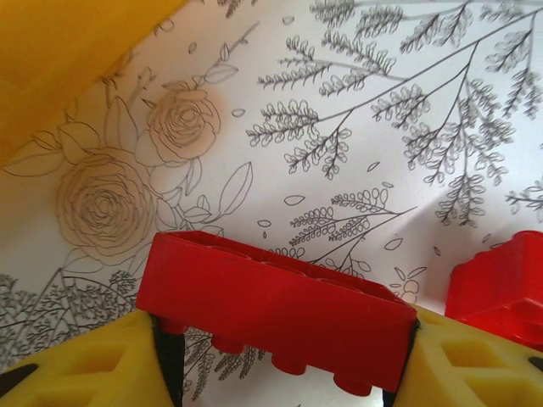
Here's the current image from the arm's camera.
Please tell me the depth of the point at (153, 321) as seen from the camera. It's roughly 8.3 centimeters from the lens.
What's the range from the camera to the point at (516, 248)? I'd say 8.7 centimeters.
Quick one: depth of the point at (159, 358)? It's roughly 8.0 centimeters from the lens.
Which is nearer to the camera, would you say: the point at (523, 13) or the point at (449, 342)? The point at (449, 342) is in front.
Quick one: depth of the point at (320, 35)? 11.7 centimeters from the camera.
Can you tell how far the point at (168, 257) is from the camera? That's 7.7 centimeters.
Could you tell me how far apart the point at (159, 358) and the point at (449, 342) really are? Just about 6.6 centimeters.
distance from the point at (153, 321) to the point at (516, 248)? approx 9.7 centimeters
